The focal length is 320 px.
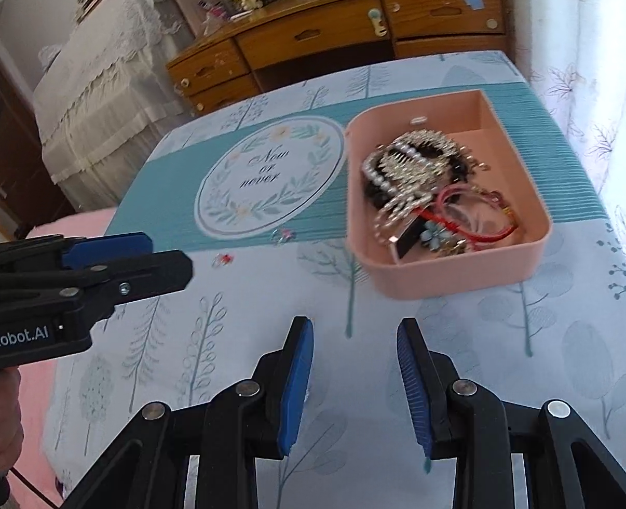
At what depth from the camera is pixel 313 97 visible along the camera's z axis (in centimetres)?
44.1

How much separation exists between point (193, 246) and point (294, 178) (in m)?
0.136

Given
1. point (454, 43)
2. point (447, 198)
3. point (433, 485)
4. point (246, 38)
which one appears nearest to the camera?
point (433, 485)

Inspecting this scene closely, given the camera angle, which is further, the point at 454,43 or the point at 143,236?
the point at 454,43

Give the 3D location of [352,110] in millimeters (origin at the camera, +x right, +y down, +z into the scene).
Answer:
(47, -184, 377)

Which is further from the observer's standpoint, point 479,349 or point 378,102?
point 378,102

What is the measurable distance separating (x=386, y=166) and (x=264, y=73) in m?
0.954

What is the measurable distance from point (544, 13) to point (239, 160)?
606mm

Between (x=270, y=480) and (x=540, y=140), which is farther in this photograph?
(x=540, y=140)

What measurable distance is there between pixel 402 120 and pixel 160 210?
34.7 cm

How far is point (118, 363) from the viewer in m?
0.293

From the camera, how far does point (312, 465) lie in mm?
173

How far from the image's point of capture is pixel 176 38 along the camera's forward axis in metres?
1.082

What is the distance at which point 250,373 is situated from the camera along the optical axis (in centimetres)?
22.8

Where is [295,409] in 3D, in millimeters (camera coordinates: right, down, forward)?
(-6, 43, 82)

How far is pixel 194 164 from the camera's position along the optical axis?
460mm

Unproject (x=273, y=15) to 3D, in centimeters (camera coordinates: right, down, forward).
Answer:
(-14.8, -73.6, 78.4)

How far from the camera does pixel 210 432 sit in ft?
0.211

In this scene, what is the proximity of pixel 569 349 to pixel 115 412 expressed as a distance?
15.85 inches

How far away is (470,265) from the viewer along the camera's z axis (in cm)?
16.9

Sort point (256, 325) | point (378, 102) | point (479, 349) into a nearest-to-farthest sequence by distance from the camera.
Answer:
1. point (479, 349)
2. point (256, 325)
3. point (378, 102)

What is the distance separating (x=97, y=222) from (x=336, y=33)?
3.117 ft

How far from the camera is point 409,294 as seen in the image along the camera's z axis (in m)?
0.204
